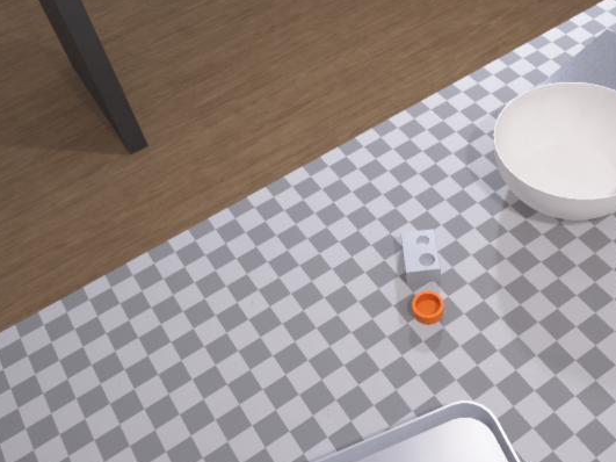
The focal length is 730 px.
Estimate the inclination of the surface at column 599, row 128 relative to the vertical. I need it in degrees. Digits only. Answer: 34
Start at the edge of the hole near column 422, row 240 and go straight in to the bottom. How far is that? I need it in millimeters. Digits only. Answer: 5
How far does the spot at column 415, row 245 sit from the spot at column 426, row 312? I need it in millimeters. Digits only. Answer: 93
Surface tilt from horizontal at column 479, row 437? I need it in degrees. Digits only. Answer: 0
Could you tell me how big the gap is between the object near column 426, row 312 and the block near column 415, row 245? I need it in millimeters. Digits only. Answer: 25
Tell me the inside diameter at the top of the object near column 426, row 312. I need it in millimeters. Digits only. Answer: 32
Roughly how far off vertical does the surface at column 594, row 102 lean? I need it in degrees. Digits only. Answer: 12
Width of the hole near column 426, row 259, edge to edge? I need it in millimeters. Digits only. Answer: 21
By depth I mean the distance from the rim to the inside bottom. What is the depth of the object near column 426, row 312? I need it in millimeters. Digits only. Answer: 16
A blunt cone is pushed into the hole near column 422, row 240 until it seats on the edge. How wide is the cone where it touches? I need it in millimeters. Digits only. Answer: 18
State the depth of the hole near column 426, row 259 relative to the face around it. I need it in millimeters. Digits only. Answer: 9
